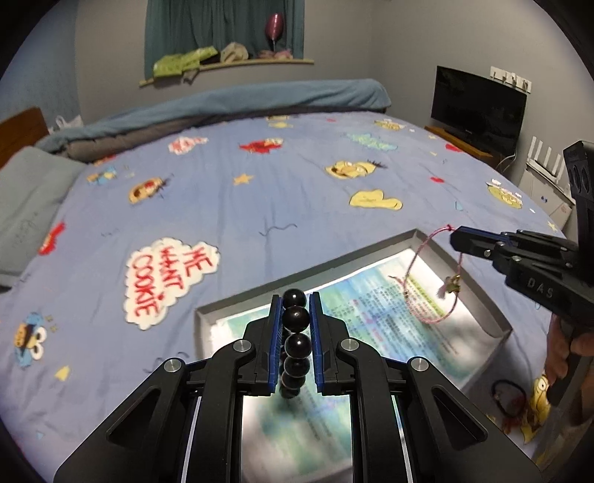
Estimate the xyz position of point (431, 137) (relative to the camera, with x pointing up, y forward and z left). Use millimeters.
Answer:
(436, 732, -541)

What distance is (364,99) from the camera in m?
0.958

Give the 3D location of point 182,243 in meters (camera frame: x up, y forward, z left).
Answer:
(0.004, 0.321, 0.175)

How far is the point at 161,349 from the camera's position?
0.655 feet

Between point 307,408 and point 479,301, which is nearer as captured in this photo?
point 307,408

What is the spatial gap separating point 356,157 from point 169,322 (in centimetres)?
53.9

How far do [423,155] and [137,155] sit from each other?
96.2cm

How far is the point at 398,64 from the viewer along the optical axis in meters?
1.442

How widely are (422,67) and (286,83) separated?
130.7 cm

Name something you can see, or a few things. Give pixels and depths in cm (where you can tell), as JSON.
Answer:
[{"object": "TV", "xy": [479, 107]}, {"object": "blue cartoon-print bedspread", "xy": [260, 207], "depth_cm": 38.6}, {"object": "shallow grey box", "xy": [494, 308]}, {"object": "black bead bracelet", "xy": [296, 342]}, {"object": "pink bracelet", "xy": [420, 282]}]

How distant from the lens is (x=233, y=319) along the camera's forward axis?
9.14 inches

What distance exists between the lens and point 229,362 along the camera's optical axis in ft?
0.215

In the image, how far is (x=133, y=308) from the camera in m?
0.232

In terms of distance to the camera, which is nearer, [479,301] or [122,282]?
[479,301]

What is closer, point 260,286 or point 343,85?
point 260,286

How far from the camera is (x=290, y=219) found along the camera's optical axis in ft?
1.175

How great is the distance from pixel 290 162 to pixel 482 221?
1.482 ft

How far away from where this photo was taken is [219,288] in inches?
10.35
